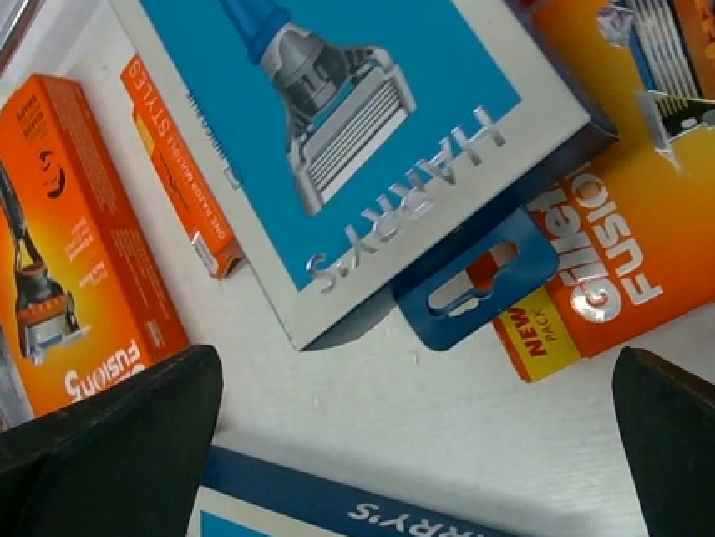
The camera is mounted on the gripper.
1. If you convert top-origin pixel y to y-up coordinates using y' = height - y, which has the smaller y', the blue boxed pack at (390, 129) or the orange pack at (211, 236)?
the orange pack
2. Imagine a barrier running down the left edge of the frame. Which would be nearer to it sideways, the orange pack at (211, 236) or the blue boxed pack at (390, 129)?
the orange pack
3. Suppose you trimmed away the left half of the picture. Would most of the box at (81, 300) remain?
no
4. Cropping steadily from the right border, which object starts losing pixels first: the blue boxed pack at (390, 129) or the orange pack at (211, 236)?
the blue boxed pack
